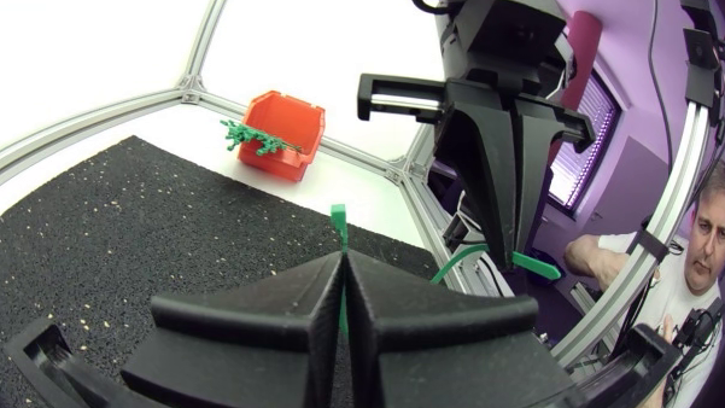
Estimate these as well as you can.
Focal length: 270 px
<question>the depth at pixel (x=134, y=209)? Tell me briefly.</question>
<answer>Depth: 238 mm.</answer>
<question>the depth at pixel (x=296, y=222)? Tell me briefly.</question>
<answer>Depth: 385 mm.</answer>
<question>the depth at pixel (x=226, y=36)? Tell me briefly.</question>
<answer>Depth: 603 mm.</answer>
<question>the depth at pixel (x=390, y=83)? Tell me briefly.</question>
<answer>Depth: 143 mm.</answer>
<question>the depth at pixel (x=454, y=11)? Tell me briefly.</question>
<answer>Depth: 148 mm.</answer>
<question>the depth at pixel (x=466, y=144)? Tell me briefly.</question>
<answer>Depth: 146 mm.</answer>
